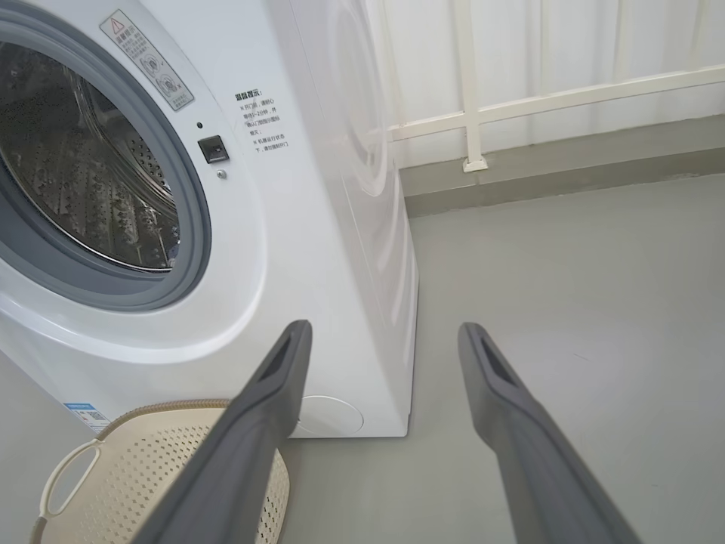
<question>depth from camera for the spot at [516, 47]
Use cm. Digits only.</question>
<answer>98.8</answer>
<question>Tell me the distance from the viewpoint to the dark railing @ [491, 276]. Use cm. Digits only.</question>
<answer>Not visible.</answer>
